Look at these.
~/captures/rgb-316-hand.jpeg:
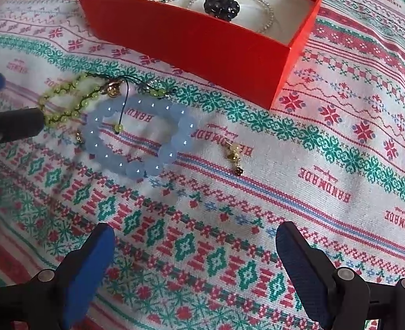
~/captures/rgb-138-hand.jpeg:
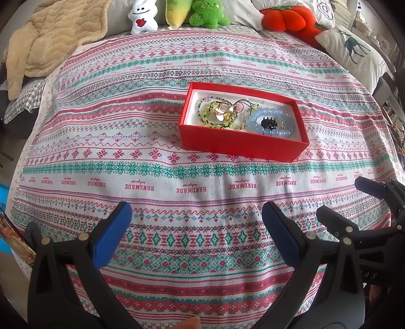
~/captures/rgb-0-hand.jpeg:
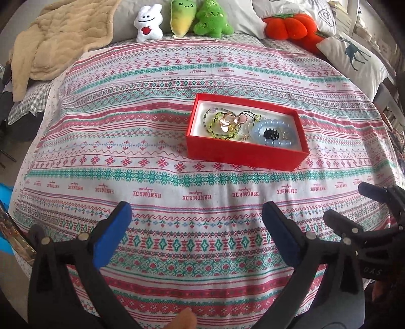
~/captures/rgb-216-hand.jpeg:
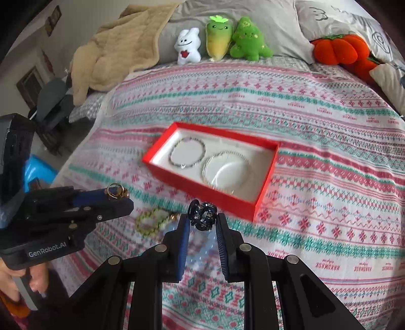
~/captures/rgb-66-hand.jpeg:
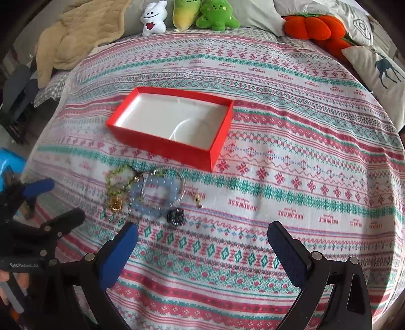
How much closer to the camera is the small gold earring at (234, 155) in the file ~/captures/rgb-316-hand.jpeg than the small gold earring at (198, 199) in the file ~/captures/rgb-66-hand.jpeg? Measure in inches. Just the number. 2.5
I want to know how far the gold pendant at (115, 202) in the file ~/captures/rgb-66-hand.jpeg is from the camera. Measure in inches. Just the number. 8.4
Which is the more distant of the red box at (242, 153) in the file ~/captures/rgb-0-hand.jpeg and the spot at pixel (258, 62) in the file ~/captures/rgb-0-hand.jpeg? spot at pixel (258, 62) in the file ~/captures/rgb-0-hand.jpeg
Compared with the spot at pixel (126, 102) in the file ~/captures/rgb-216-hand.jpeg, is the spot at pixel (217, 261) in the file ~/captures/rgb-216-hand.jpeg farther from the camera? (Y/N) N
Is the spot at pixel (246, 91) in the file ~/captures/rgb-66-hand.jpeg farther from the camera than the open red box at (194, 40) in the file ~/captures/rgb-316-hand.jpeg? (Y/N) Y
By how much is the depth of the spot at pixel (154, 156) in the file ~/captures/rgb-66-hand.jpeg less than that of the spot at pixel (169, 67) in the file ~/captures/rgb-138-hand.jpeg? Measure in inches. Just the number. 2.6
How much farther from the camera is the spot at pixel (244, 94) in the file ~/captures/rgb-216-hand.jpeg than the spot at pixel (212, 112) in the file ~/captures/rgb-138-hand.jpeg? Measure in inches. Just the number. 4.1
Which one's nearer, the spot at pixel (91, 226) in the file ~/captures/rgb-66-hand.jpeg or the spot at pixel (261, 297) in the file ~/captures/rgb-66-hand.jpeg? spot at pixel (261, 297) in the file ~/captures/rgb-66-hand.jpeg
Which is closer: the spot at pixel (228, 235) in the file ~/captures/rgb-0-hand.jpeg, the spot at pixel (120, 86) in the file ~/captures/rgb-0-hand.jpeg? spot at pixel (228, 235) in the file ~/captures/rgb-0-hand.jpeg
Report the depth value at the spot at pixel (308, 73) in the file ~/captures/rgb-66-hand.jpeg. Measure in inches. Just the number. 10.2
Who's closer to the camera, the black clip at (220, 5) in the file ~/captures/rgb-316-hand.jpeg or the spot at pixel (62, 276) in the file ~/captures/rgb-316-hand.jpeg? spot at pixel (62, 276) in the file ~/captures/rgb-316-hand.jpeg
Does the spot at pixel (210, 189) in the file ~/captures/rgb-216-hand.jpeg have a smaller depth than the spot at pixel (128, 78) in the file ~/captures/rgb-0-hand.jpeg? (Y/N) Y
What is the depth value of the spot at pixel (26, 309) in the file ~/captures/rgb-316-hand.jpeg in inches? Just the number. 1.9
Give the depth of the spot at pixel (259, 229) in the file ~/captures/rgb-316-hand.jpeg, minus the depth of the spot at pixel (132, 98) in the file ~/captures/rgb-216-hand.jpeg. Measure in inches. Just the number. -13.7
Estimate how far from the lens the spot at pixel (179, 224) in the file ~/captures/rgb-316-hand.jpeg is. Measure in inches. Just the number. 5.1
